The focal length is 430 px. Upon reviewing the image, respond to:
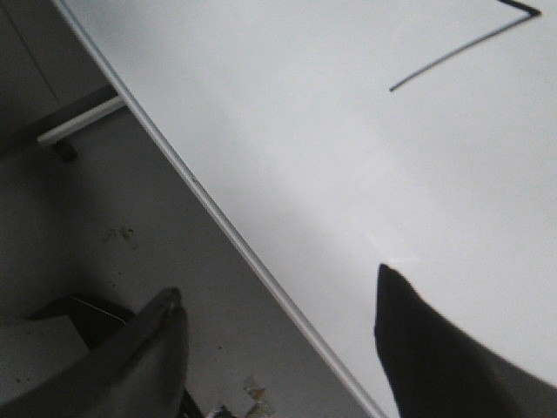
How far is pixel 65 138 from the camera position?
3.874 feet

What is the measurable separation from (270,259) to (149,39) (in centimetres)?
27.6

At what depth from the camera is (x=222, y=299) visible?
3.517ft

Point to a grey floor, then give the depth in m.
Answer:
(112, 218), 1.112 m

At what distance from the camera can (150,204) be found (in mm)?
1133

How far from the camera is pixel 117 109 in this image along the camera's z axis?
121.6 centimetres

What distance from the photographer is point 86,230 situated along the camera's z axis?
1094mm

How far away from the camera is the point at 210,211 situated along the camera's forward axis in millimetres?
493

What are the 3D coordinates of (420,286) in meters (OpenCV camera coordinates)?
(0.118, 0.071, 0.349)

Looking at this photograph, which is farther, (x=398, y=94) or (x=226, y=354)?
(x=226, y=354)

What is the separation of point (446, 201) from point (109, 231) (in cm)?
95.9

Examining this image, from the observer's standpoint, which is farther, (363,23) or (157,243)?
(157,243)

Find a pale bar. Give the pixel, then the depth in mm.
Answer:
(83, 121), 1143 mm

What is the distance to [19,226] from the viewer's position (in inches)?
42.54

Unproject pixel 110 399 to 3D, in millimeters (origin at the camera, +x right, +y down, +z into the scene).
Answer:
(-26, 31, 67)

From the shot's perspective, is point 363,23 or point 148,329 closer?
point 148,329

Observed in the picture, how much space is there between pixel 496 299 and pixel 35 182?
114.1 centimetres

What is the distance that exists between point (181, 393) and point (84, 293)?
1040 mm

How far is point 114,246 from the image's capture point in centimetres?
108.6
